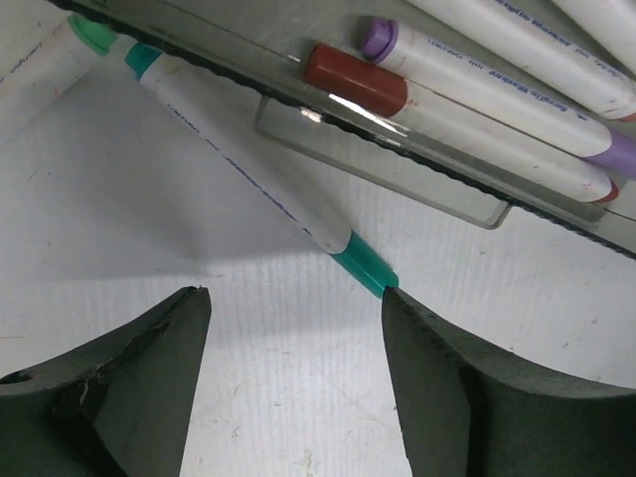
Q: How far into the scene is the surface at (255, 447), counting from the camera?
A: approx. 20.3 centimeters
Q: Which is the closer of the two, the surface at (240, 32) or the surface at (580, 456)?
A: the surface at (580, 456)
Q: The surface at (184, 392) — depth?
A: approx. 11.7 centimeters
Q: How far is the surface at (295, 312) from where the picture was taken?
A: approx. 17.6 centimeters
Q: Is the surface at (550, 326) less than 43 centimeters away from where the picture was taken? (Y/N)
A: Y
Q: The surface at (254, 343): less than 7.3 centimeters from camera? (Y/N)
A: N
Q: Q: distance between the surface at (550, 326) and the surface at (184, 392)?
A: approx. 17.0 centimeters
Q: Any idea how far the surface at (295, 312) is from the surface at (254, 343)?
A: approx. 2.2 centimeters
